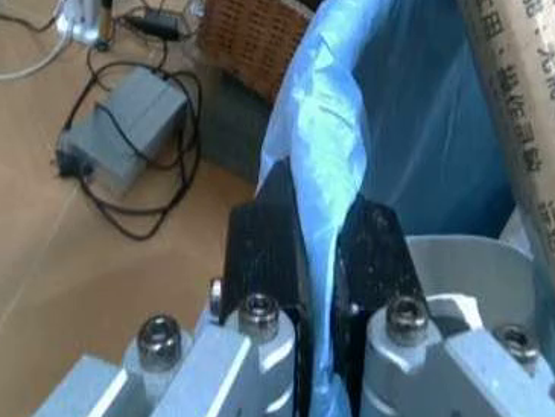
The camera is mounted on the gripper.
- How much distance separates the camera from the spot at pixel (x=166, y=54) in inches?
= 47.2
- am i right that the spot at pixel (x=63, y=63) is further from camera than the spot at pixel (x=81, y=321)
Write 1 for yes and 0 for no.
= 1
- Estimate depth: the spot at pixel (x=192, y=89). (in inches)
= 44.3
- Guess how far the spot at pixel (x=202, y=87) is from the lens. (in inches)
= 44.5
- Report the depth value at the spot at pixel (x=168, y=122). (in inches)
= 39.5
